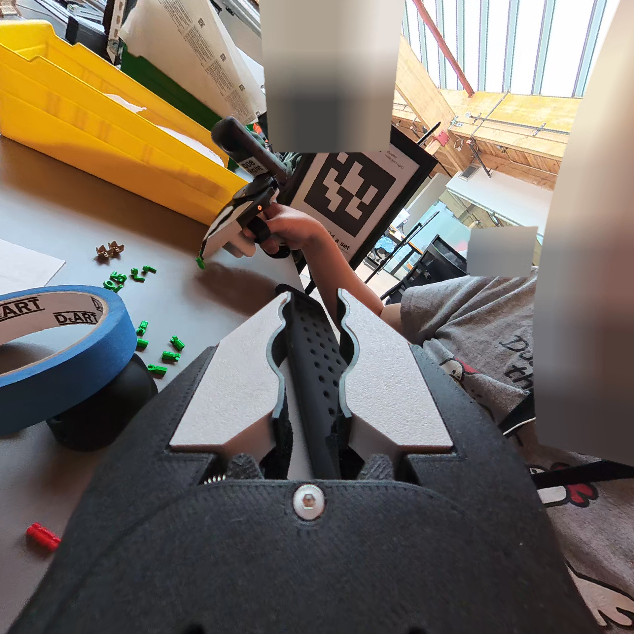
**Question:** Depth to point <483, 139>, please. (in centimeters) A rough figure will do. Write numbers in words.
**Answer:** Four hundred ninety-three centimetres

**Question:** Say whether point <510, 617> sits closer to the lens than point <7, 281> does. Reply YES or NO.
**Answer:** YES

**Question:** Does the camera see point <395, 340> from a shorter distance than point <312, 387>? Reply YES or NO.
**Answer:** YES

